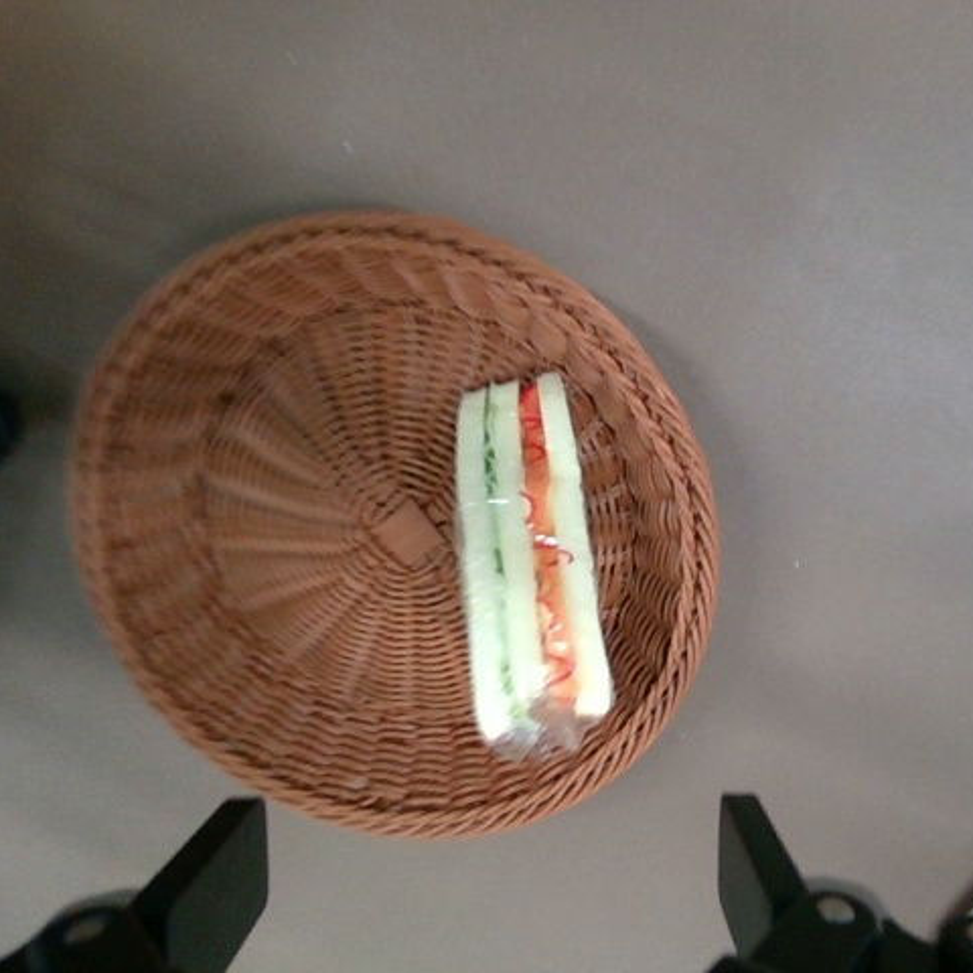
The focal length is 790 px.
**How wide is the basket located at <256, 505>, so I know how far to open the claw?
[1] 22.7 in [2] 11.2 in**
2

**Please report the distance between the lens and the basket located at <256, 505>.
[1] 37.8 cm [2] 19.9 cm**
1

